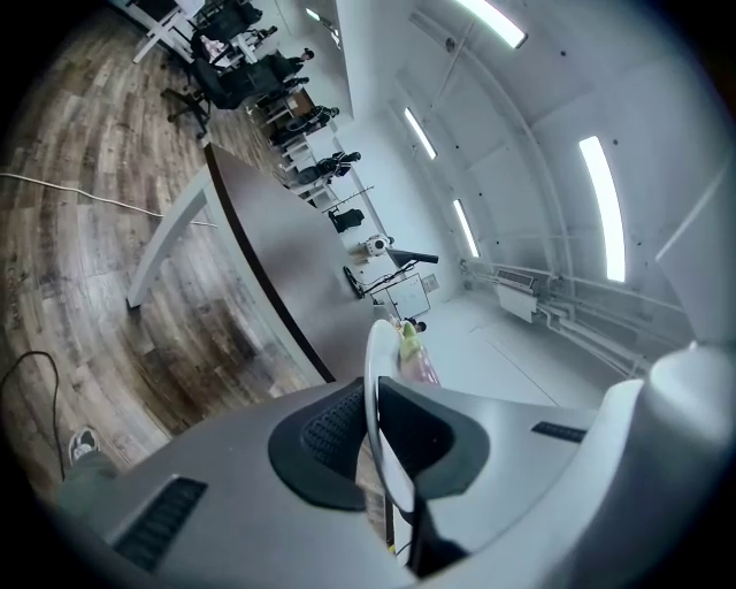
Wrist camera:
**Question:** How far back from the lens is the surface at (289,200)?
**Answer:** 59.7 centimetres

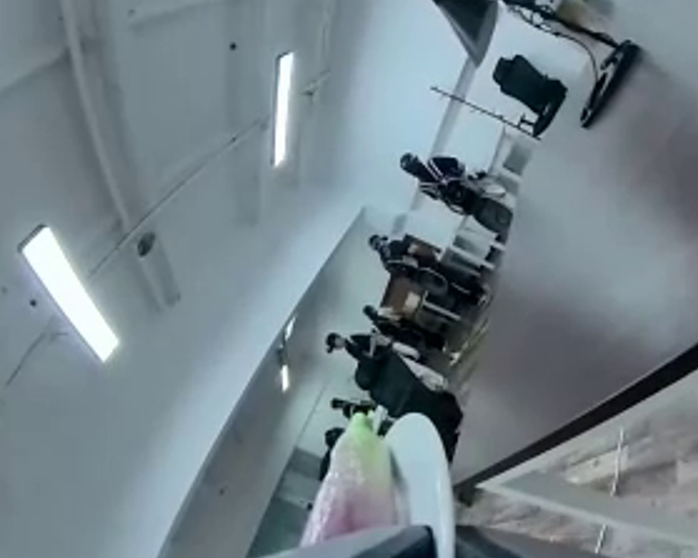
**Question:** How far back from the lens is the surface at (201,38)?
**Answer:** 323.9 centimetres

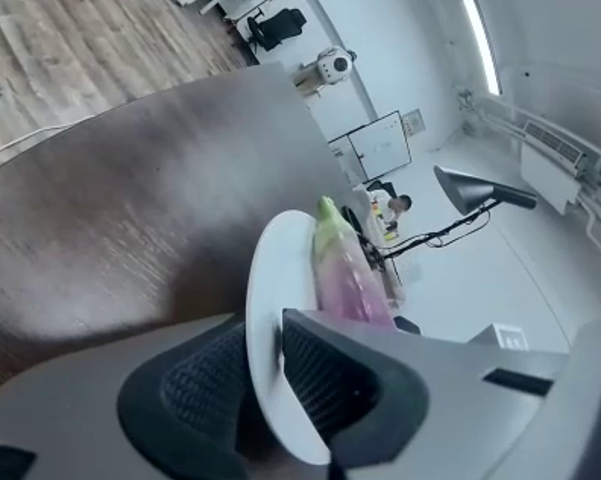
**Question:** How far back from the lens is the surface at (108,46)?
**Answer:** 71.5 centimetres

